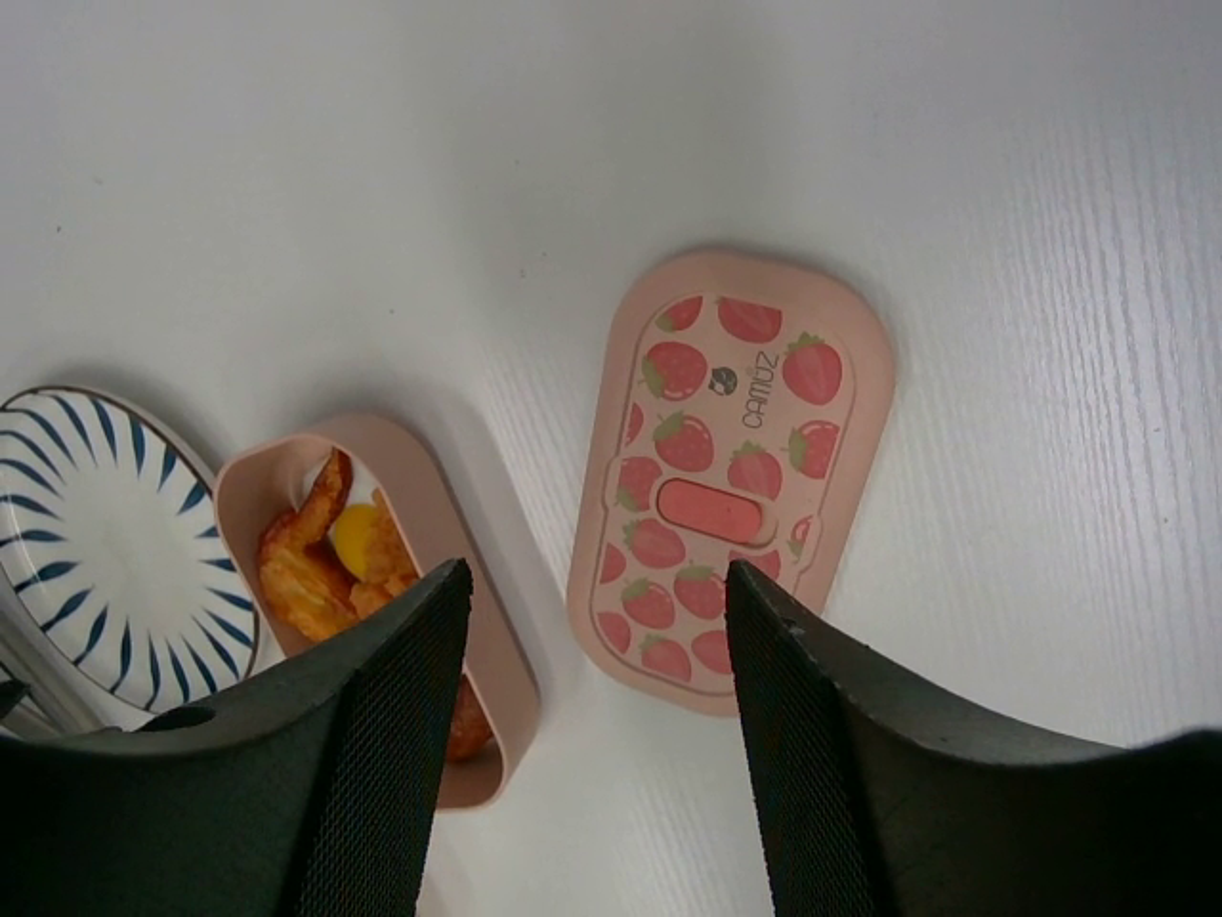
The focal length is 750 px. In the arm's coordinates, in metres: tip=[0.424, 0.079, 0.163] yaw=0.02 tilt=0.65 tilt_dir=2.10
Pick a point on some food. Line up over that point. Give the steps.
Food: pixel (333, 554)
Where the gripper would land: (731, 409)
Error right in the picture ≈ -0.183 m
Error up in the picture ≈ -0.086 m
Picture right, in the arm's axes = (cos(yaw), sin(yaw)) = (cos(0.02), sin(0.02)) = (1.000, 0.020)
Picture up, in the arm's axes = (-sin(yaw), cos(yaw)) = (-0.020, 1.000)
Move = error right * picture right + error up * picture up = -0.183 * (1.000, 0.020) + (-0.086) * (-0.020, 1.000) = (-0.181, -0.090) m
Goal = tip + move = (0.424, 0.079) + (-0.181, -0.090) = (0.243, -0.011) m
Distance to move = sqrt((-0.181)^2 + (-0.090)^2) = 0.202 m
Already lined up (within 0.02 m)? 0.202 >= 0.02, so no
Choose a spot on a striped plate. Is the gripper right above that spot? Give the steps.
Striped plate: pixel (117, 562)
Where the gripper would land: (731, 409)
Error right in the picture ≈ -0.352 m
Error up in the picture ≈ -0.124 m
Picture right, in the arm's axes = (cos(yaw), sin(yaw)) = (cos(0.02), sin(0.02)) = (1.000, 0.020)
Picture up, in the arm's axes = (-sin(yaw), cos(yaw)) = (-0.020, 1.000)
Move = error right * picture right + error up * picture up = -0.352 * (1.000, 0.020) + (-0.124) * (-0.020, 1.000) = (-0.350, -0.131) m
Goal = tip + move = (0.424, 0.079) + (-0.350, -0.131) = (0.074, -0.052) m
Distance to move = sqrt((-0.350)^2 + (-0.131)^2) = 0.374 m
Lined up (within 0.02 m)? 0.374 >= 0.02, so no
